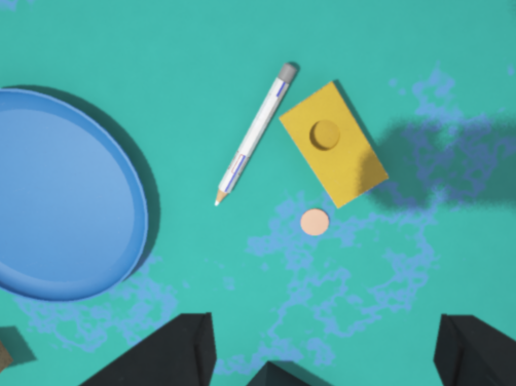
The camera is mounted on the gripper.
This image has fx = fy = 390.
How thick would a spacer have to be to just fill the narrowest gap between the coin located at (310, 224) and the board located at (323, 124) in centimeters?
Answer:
Roughly 0.9 cm
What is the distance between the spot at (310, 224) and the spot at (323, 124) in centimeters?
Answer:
Roughly 6.4 cm
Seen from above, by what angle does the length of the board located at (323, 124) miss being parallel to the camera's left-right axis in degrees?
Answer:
Roughly 55°
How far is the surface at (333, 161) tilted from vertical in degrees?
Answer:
Roughly 90°
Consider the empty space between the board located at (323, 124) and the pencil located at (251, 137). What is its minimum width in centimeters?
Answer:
Roughly 0.4 cm
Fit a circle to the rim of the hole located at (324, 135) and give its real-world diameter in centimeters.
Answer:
Roughly 1.8 cm
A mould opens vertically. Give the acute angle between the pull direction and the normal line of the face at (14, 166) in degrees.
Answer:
Roughly 0°
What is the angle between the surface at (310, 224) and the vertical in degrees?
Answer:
Roughly 90°
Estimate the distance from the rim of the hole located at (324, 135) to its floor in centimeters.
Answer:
Roughly 0.7 cm
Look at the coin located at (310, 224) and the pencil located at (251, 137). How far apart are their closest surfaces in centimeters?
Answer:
Roughly 4.8 cm
